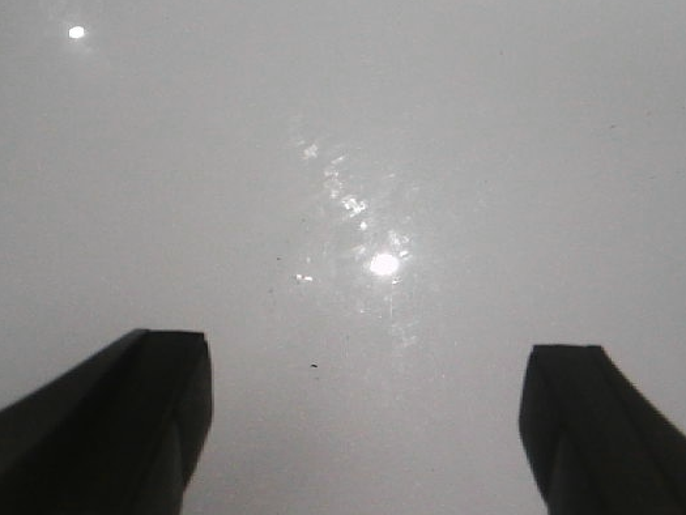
[request] How far apart, point to point, are the surface at x=426, y=72 and the surface at x=410, y=396?
[reply] 23 cm
[request] Find the depth of the surface at x=637, y=382.
[reply] 31 cm
[request] which one is more distant the surface at x=163, y=94 or the surface at x=565, y=262
[reply] the surface at x=163, y=94
